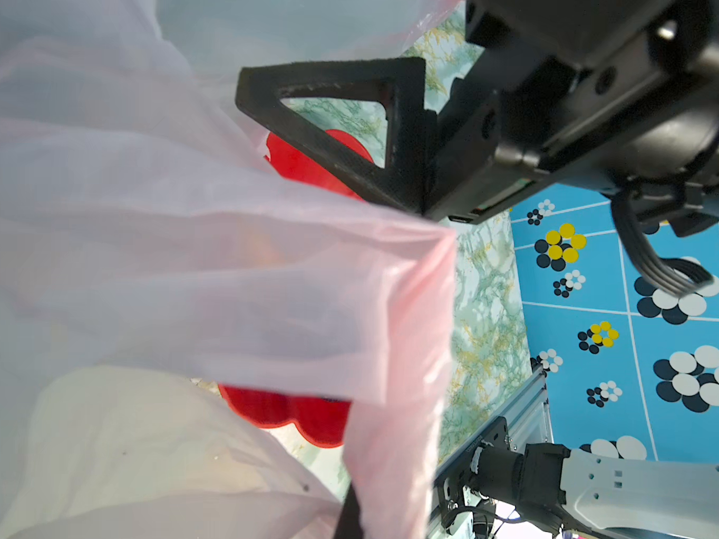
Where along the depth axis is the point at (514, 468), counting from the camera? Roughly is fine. 479 mm
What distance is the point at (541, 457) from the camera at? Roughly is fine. 448 mm
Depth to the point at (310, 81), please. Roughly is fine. 135 mm
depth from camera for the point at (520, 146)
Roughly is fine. 94 mm
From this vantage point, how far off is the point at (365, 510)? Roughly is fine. 72 mm
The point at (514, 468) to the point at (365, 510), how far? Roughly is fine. 502 mm
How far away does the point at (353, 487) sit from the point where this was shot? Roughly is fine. 78 mm
